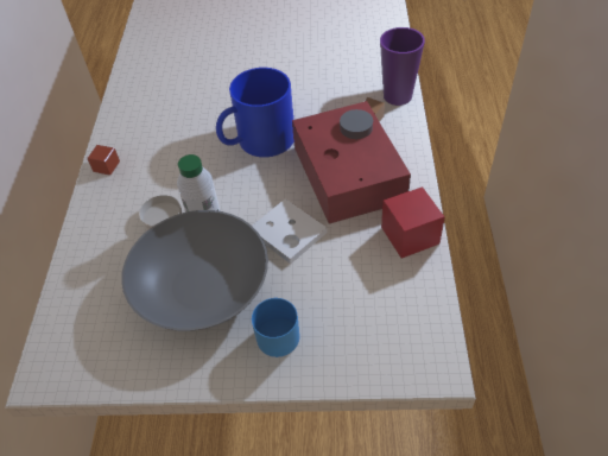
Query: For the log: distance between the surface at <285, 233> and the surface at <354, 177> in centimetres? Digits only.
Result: 12.0
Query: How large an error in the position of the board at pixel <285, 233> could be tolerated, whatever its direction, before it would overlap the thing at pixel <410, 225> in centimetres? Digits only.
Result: 7.5
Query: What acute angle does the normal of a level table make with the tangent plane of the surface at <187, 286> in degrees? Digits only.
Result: 90
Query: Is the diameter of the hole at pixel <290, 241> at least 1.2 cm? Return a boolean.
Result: True
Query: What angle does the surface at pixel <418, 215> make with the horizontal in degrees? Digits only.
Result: 0
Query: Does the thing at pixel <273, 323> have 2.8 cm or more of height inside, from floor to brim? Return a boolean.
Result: True
